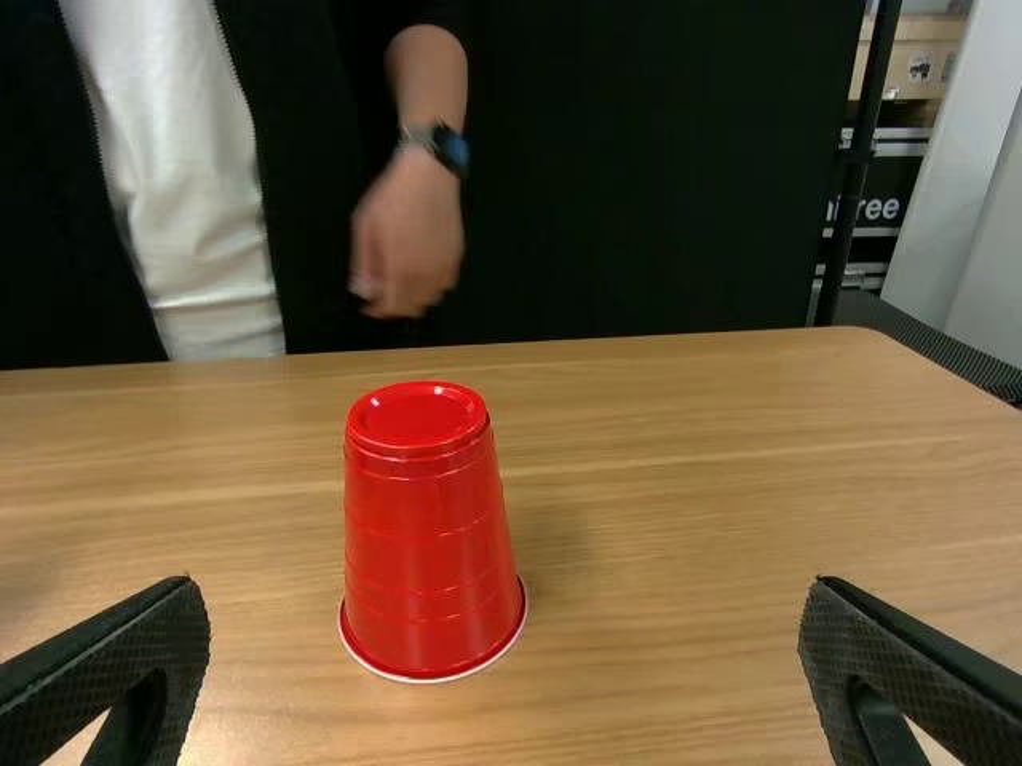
- the red plastic cup at x=435, y=607 width across (cm): 7.3
- longest side of the red plastic cup at x=435, y=607 (cm): 13.7
